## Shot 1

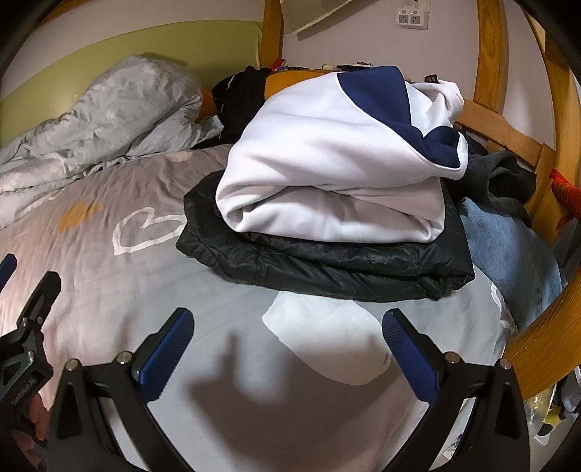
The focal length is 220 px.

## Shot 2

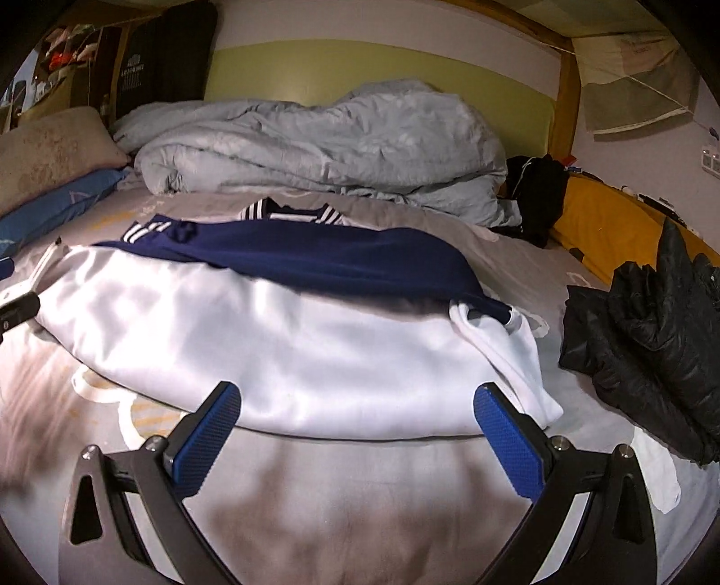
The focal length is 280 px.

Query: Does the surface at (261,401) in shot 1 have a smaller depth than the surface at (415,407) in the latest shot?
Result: yes
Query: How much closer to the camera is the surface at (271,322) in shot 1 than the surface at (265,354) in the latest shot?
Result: 28 millimeters
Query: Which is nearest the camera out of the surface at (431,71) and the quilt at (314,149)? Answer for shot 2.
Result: the quilt at (314,149)
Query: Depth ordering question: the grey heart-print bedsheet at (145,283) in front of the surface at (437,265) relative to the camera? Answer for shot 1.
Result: no
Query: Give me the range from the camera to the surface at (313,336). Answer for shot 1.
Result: 163 millimeters
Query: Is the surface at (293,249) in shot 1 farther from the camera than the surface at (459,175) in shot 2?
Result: no
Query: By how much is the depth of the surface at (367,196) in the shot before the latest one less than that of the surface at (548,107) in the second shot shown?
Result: 560 millimeters
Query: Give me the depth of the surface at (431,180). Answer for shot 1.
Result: 141 millimeters
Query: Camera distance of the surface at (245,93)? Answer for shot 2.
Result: 756 millimeters
